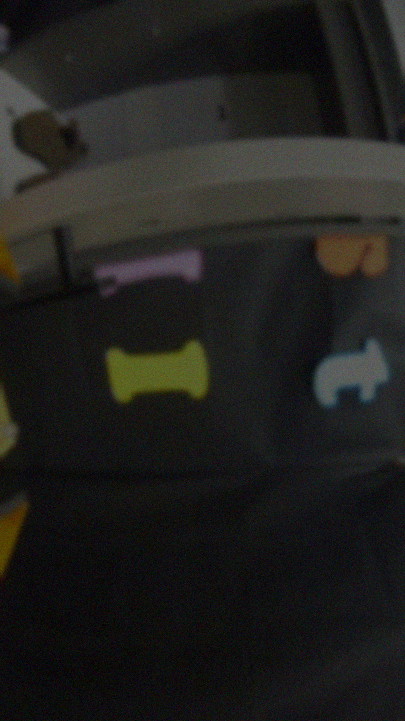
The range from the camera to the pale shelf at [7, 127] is 45.2 cm.
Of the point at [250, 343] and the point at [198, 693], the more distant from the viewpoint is the point at [250, 343].
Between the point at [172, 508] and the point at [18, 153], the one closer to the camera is the point at [18, 153].
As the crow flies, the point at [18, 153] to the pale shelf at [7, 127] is 5.3 cm.
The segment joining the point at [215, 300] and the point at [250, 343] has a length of 15.8 cm.
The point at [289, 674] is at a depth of 56.0 cm.
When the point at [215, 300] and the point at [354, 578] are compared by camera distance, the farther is the point at [215, 300].
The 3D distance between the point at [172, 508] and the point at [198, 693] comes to 57.2 cm.
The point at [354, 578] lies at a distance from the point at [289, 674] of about 30.8 cm.
